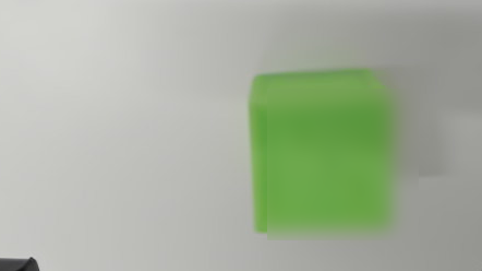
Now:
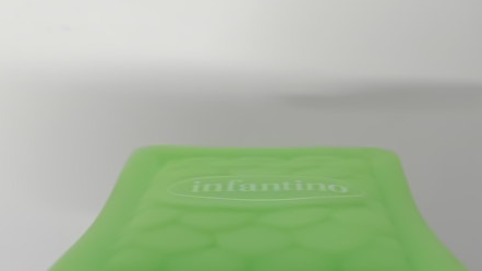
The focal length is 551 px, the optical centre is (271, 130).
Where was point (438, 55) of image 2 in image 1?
[413, 31]
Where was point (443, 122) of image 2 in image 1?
[419, 72]
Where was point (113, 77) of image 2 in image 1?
[220, 56]
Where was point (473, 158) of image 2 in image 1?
[439, 94]
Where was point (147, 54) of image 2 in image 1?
[240, 41]
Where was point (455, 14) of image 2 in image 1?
[421, 6]
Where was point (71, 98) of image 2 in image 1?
[195, 70]
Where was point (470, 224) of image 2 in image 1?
[441, 136]
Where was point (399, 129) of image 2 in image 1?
[393, 78]
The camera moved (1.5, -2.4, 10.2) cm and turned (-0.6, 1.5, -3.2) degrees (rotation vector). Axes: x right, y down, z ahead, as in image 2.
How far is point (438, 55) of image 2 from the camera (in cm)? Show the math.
In image 1: (413, 31)
Lens distortion: small
Corrected for the turn = (413, 31) rotated by (0.6, -1.5, 3.2) degrees = (403, 33)
Shift in x = 403 − 438 = -35 px
Pixels from centre = 403 − 271 = 132 px
Depth = (focal length × move right − pixels from centre × move ahead) ÷ shift = (551 × 1.5 − 132 × 10.2) ÷ (-35) = (826.5 − 1346.4) ÷ (-35) = -519.9 ÷ (-35) = 14.9 cm
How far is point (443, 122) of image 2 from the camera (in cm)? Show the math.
In image 1: (419, 72)
Lens distortion: small
Corrected for the turn = (419, 72) rotated by (0.6, -1.5, 3.2) degrees = (407, 74)
Shift in y = 74 − 122 = -48 px
Pixels from centre = 74 − 130 = -56 px
Depth = (focal length × move down − pixels from centre × move ahead) ÷ shift = (551 × (-2.4) − (-56) × 10.2) ÷ (-48) = (-1322.4 − (-571.2)) ÷ (-48) = -751.2 ÷ (-48) = 15.7 cm
